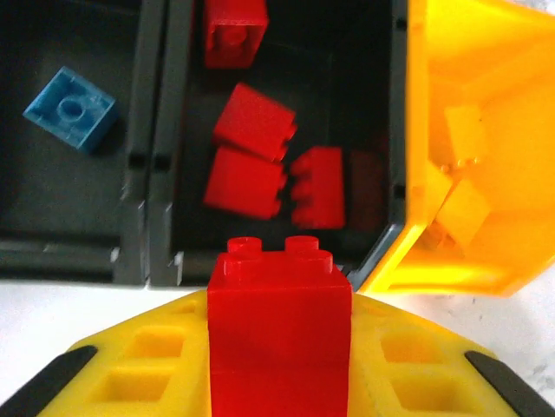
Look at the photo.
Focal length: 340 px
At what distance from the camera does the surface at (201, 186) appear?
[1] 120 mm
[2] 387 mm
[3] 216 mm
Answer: 3
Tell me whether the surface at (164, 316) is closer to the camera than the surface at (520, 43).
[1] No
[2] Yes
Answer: 2
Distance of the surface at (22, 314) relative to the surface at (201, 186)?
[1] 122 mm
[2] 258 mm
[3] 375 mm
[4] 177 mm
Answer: 1
